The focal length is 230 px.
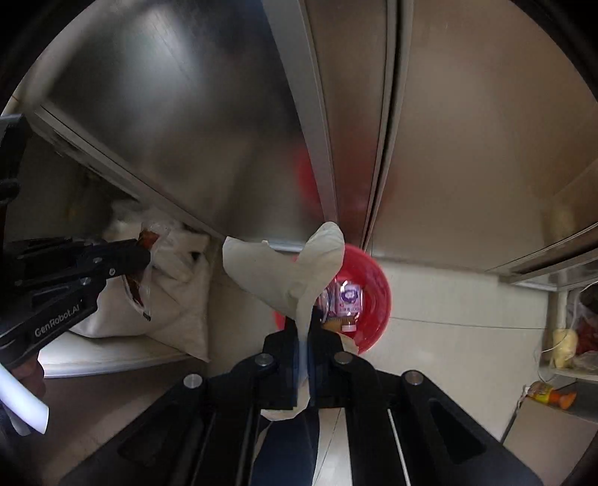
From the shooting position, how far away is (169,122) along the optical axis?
6.23 inches

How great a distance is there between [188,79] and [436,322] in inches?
28.04

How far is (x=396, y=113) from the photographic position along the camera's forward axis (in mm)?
126

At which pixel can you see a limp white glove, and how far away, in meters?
(288, 269), 0.118 meters

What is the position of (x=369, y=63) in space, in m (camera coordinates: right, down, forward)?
(0.039, -0.108, 0.091)

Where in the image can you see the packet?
(140, 288)

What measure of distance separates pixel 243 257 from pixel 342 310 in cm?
47.4

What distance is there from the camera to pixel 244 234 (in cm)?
55.9

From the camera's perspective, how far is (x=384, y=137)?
0.156 meters

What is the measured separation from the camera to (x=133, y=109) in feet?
0.435

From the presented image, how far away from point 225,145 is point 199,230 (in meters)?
0.382

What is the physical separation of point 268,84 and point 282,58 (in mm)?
29

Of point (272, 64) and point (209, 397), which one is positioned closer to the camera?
point (209, 397)

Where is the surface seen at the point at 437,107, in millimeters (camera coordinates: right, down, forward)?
(91, -97, 107)

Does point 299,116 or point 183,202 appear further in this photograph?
point 183,202

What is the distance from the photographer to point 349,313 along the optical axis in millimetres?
545

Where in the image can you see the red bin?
(374, 299)

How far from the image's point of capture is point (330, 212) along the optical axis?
0.302 m

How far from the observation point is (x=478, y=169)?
15.1 cm

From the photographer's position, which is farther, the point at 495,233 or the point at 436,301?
the point at 436,301
